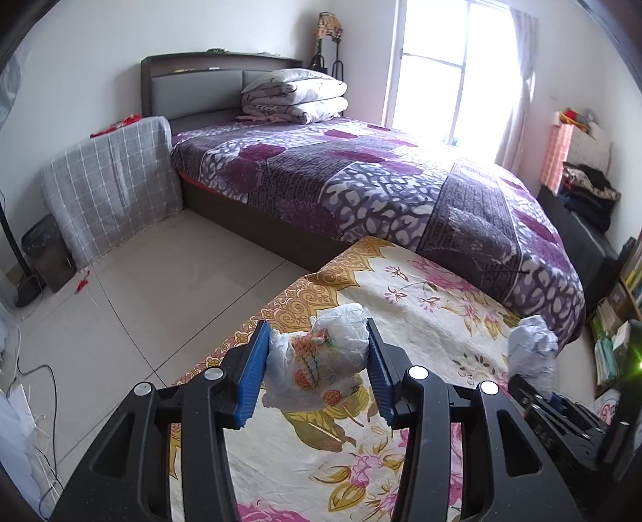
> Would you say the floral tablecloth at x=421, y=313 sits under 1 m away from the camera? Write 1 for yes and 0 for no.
1
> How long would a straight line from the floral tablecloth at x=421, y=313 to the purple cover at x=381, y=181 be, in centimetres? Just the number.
40
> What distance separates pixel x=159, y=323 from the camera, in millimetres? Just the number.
636
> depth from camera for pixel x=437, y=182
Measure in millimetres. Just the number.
658
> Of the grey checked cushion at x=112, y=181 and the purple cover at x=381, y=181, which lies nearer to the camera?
purple cover
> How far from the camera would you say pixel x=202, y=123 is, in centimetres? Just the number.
130
